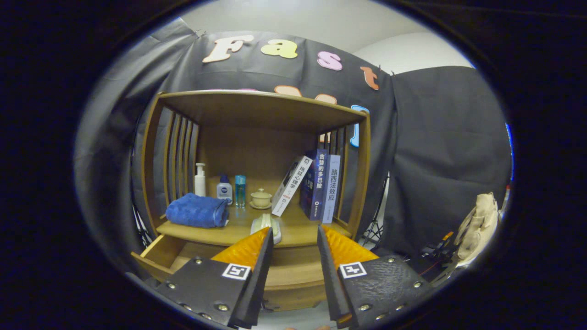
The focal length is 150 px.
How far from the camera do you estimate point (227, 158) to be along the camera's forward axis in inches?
23.52

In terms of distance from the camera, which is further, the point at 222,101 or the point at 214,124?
the point at 214,124

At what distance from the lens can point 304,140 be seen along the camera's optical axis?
685 millimetres

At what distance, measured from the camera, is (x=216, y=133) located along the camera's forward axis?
0.574m

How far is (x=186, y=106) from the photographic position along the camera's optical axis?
0.302 m

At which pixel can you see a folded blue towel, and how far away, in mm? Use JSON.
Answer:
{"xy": [197, 211], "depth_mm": 325}

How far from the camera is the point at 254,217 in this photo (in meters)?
0.472

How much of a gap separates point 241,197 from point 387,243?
1227 millimetres

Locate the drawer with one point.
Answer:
[160, 257]

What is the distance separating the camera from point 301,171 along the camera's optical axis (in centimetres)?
49.8

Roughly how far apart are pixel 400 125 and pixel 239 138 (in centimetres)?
115.1

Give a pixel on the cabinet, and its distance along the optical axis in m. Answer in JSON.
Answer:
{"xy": [257, 183], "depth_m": 0.639}

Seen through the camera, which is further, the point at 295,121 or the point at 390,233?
the point at 390,233

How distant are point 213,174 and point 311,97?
2.160 feet

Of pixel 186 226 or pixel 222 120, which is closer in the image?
pixel 186 226

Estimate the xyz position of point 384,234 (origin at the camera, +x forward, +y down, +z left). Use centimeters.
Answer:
(100.3, 61.4, -74.1)

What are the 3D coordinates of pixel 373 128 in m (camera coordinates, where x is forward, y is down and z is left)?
(0.890, -0.335, -0.518)

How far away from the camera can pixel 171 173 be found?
13.87 inches

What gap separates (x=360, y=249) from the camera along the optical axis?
9.3cm

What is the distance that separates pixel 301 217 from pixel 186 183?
448mm
